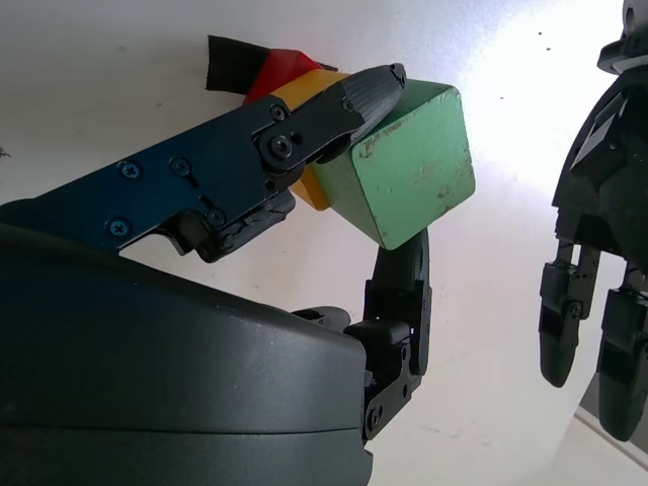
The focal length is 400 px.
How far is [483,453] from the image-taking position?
591 mm

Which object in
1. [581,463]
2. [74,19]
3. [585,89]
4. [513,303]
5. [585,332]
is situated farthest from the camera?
[581,463]

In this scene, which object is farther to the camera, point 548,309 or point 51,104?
point 548,309

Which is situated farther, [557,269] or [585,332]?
[585,332]

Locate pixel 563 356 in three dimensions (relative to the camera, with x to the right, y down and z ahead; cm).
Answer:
(15.5, 7.6, 26.5)

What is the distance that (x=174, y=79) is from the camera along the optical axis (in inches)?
8.97

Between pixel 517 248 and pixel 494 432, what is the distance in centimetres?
31.3

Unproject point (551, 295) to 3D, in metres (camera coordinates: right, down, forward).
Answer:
(0.146, 0.034, 0.264)

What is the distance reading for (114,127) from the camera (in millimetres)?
224

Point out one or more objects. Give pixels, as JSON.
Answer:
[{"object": "green block", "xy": [411, 171]}]

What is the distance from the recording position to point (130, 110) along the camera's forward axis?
0.22 m

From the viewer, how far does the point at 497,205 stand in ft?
1.27

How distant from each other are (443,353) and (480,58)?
304mm

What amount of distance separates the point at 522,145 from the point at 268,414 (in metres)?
0.38

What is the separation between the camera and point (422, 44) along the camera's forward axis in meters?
0.29

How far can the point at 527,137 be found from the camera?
0.37 metres

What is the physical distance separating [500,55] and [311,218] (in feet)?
0.66

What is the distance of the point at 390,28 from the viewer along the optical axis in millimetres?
271
